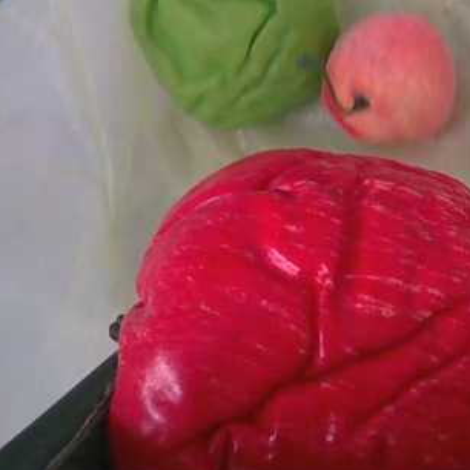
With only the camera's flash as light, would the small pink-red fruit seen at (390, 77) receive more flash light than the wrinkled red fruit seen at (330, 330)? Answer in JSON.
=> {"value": "no"}
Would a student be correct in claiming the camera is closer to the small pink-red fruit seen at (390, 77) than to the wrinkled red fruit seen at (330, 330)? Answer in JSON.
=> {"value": "no"}
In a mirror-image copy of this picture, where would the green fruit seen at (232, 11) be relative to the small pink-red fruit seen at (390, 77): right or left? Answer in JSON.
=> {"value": "right"}
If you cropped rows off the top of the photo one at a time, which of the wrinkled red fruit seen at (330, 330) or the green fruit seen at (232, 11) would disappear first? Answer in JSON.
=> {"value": "the green fruit"}
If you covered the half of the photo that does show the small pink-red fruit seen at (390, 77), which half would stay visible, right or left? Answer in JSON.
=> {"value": "left"}
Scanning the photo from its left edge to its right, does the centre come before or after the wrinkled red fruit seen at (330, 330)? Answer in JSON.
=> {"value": "before"}
